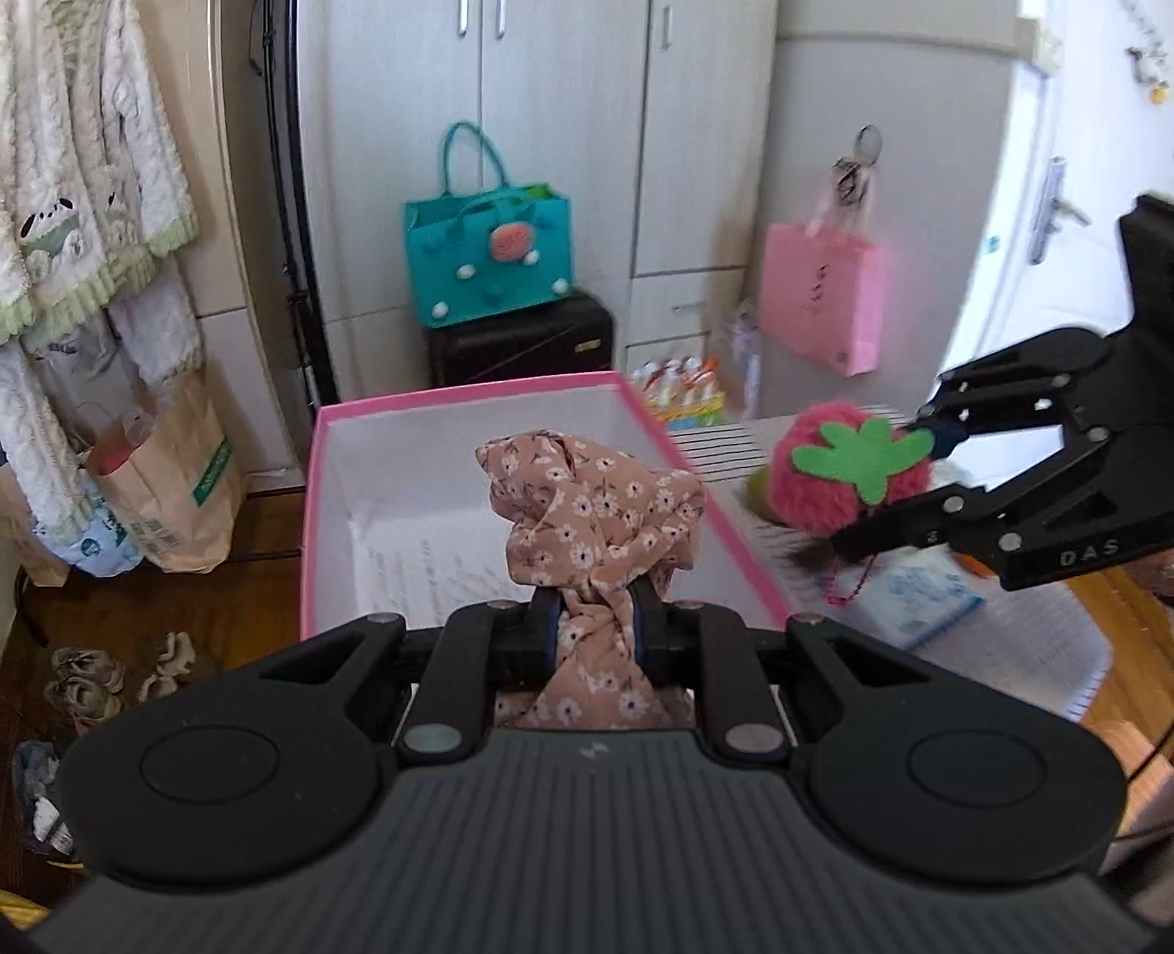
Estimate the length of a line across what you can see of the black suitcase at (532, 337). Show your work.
Actual span: about 35.5 cm
Opposite edges: (427, 348), (613, 329)
Apparent span = sqrt((613 - 427)^2 + (348 - 329)^2) = 187 px
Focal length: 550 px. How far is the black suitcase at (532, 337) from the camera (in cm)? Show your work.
Depth = focal length * actual span / apparent span = 550 * 35.5 / 187 = 104.4 cm
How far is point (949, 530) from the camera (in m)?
0.153
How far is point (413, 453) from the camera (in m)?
0.356
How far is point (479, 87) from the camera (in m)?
0.853
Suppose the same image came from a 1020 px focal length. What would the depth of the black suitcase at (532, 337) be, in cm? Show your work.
Depth = focal length * actual span / apparent span = 1020 * 35.5 / 187 = 193.6 cm
